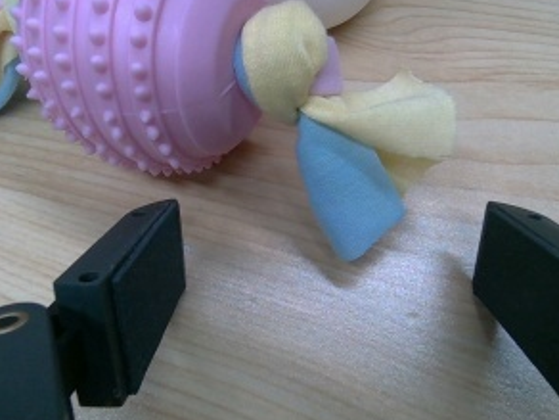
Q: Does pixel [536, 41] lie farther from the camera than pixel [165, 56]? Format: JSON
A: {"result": true}
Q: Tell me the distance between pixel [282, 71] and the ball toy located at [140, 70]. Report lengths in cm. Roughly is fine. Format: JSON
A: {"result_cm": 3}
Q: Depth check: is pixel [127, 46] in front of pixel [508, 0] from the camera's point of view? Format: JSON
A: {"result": true}
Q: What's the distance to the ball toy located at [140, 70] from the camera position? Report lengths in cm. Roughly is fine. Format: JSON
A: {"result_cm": 8}
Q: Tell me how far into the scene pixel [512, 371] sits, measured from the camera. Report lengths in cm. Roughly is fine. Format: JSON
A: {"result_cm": 9}
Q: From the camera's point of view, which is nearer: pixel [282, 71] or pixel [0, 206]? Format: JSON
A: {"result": "pixel [282, 71]"}
